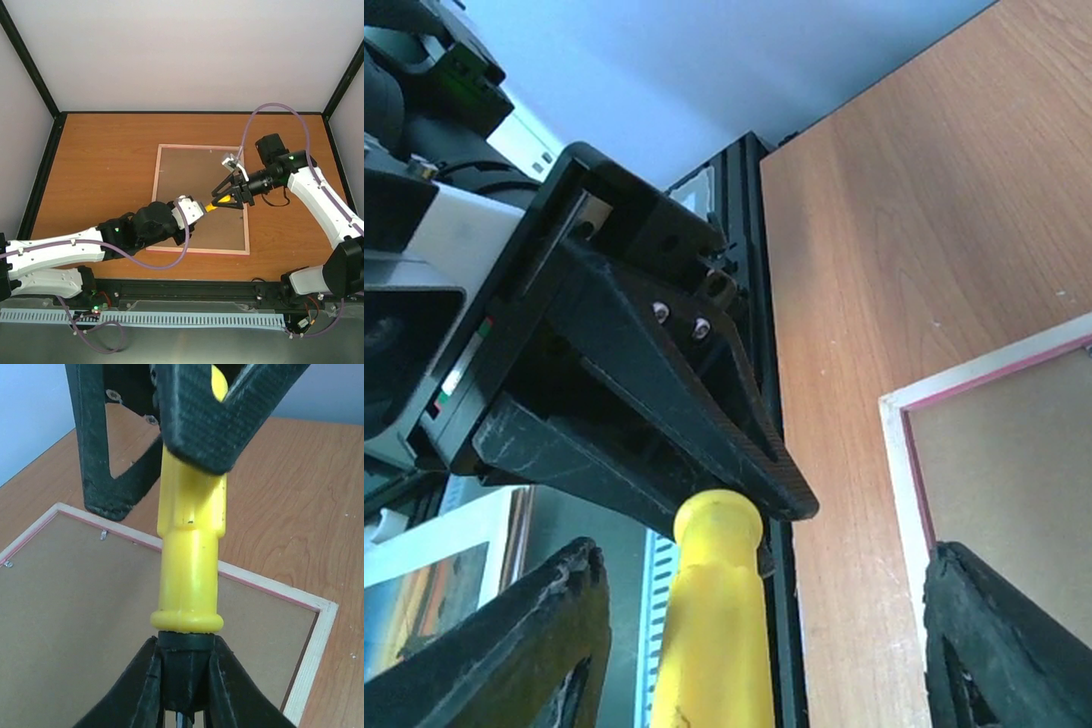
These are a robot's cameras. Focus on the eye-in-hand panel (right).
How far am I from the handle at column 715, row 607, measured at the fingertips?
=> About 0.011 meters.
